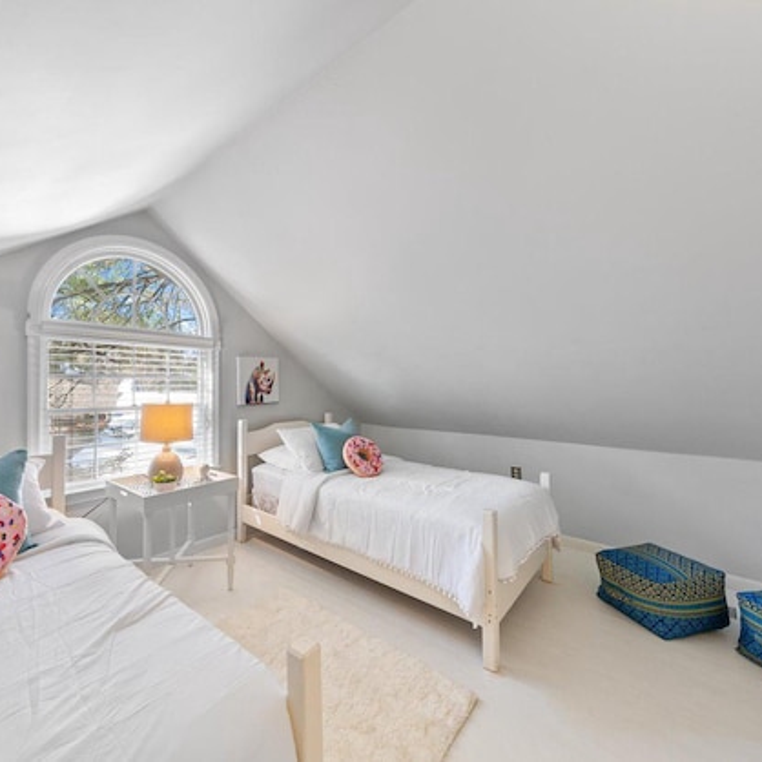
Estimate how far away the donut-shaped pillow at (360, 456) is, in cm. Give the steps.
Opposite edges: (362, 435), (362, 477)
Actual size ≈ 31.3 cm
Size in the image = 477 − 435 = 42 px
Focal length ≈ 410 px
Distance = focal length × actual size ÷ size in the image = 410 × 31.3 ÷ 42 = 305.5 cm
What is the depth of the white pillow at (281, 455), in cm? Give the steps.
Opposite edges: (258, 453), (298, 467)
Actual size ≈ 34.5 cm
Size in the image = √((298 − 258)² + (467 − 453)²) = 42 px
Distance = focal length × actual size ÷ size in the image = 410 × 34.5 ÷ 42 = 336.8 cm
